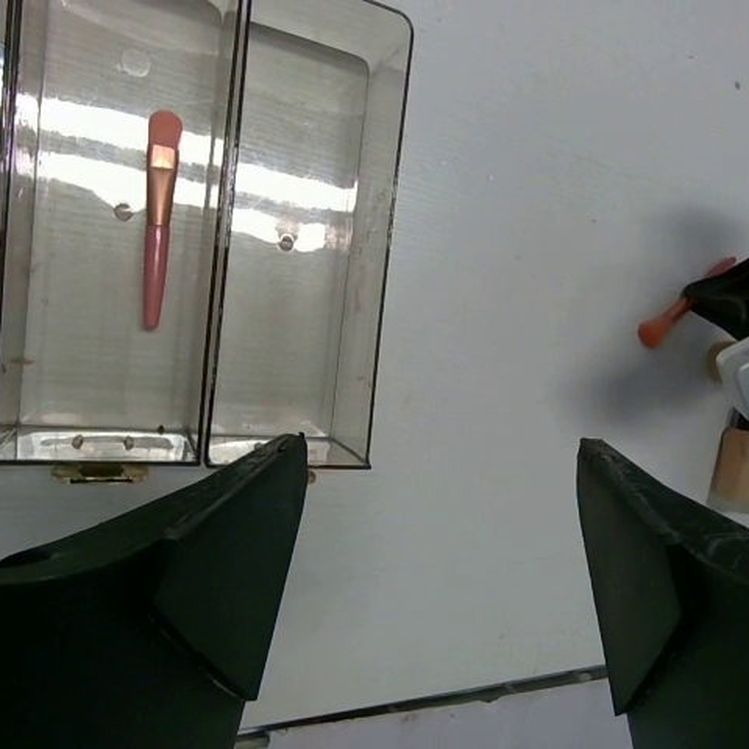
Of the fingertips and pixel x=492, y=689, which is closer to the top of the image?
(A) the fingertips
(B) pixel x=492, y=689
A
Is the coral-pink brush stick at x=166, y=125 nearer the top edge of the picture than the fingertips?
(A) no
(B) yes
B
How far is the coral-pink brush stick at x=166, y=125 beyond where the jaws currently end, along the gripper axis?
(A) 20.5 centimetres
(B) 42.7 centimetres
A
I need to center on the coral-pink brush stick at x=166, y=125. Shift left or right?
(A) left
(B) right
A
